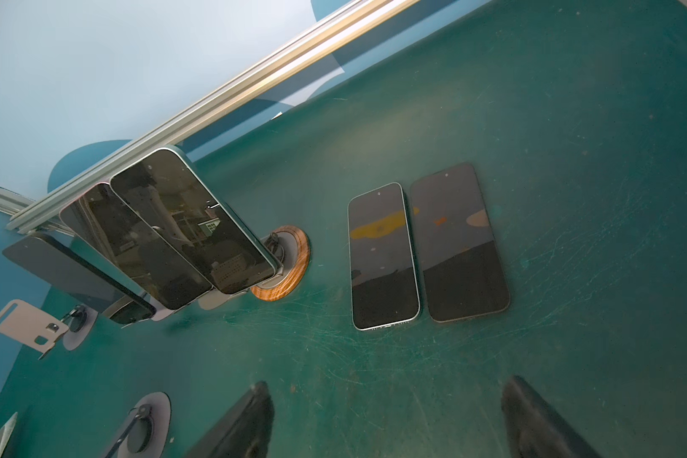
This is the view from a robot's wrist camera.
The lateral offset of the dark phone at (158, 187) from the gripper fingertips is 7.4in to the left.
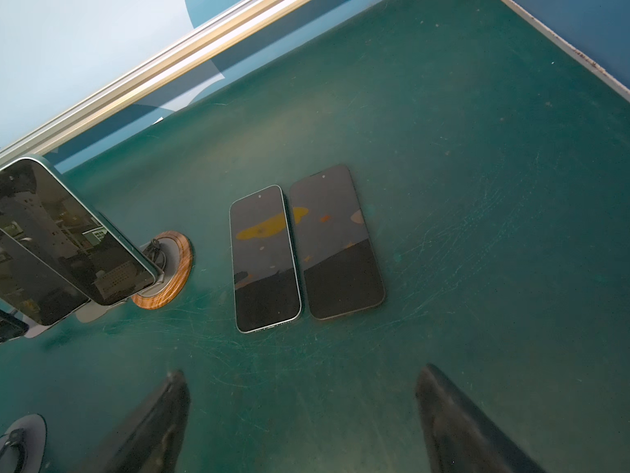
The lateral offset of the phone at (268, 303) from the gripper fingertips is 1.0in to the left.
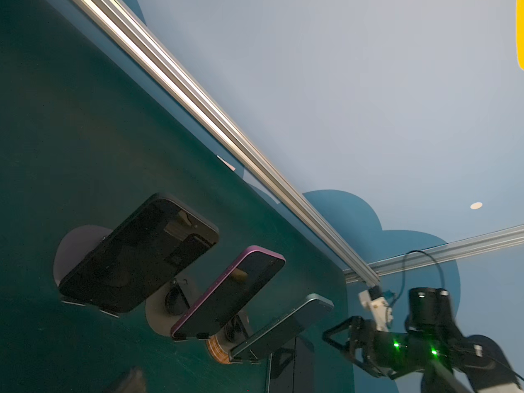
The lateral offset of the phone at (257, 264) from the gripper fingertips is 1.0in to the left.
